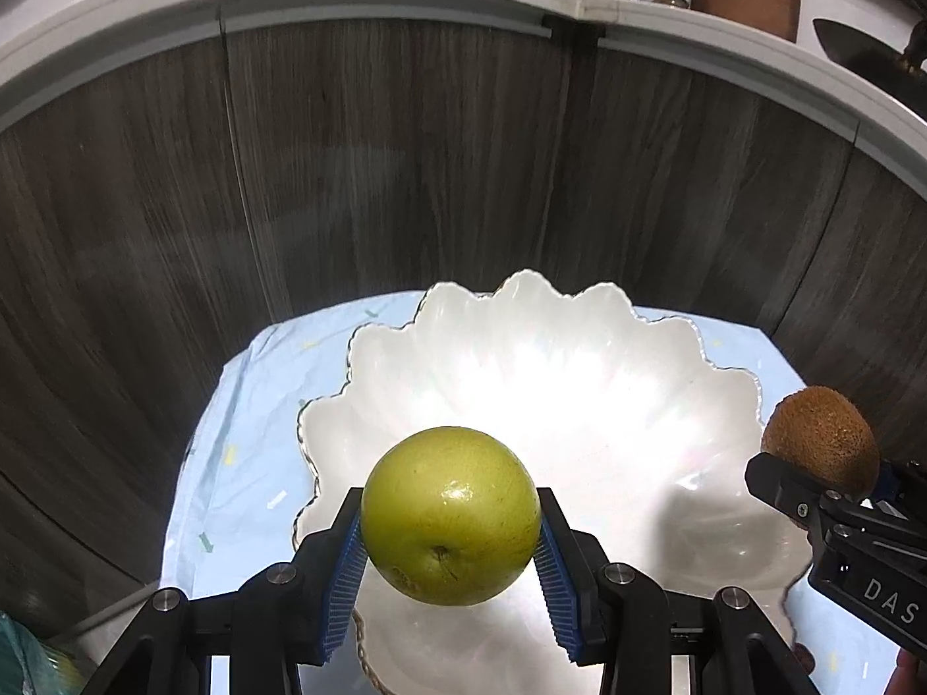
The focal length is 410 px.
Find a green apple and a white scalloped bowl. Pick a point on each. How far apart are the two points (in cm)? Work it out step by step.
Green apple: at (452, 515), depth ≈ 8.6 cm
White scalloped bowl: at (613, 408), depth ≈ 27.3 cm
Gap across the image ≈ 11.7 cm
Depth gap = 27.3 − 8.6 = 18.7 cm
Straight-line distance = √(gap across the image² + depth gap²) = √(11.7² + 18.7²) = 22.1 cm
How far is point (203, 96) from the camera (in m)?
0.21
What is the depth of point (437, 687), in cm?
12.3
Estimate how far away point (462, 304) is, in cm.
25.6
